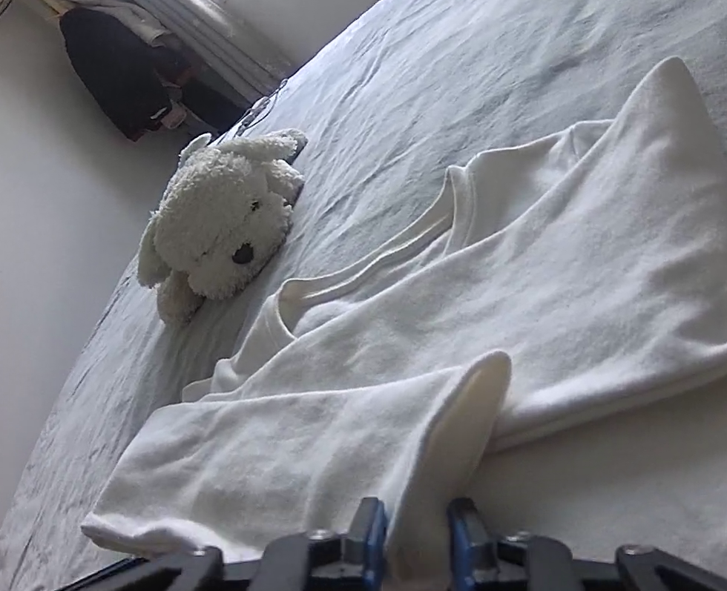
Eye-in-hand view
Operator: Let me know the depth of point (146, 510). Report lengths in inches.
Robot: ~11.7 inches.
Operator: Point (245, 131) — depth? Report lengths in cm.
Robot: ~139.4 centimetres.
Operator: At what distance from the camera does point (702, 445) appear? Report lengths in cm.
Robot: ~11.3 centimetres.
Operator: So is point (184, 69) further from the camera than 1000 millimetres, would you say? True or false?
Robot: True.
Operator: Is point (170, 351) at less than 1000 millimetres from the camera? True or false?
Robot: True.
